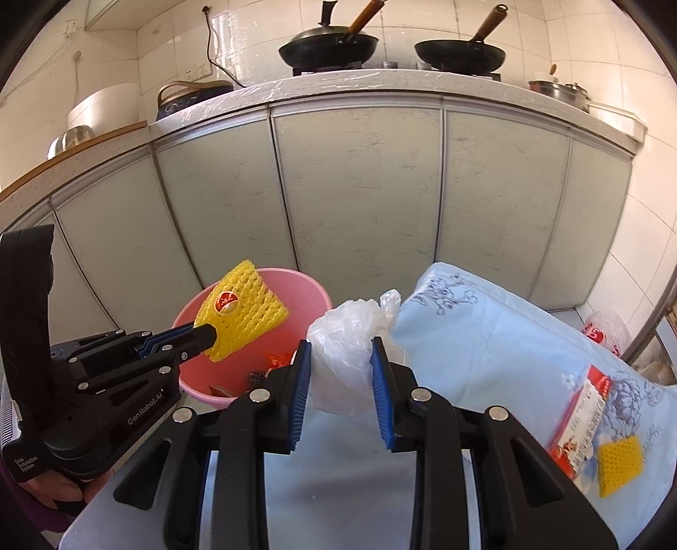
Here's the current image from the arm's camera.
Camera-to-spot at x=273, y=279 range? 0.387 metres
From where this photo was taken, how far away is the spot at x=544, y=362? 0.212 metres
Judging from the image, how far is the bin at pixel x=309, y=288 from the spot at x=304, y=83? 0.437 metres
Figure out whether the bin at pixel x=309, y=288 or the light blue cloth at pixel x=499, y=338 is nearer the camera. the light blue cloth
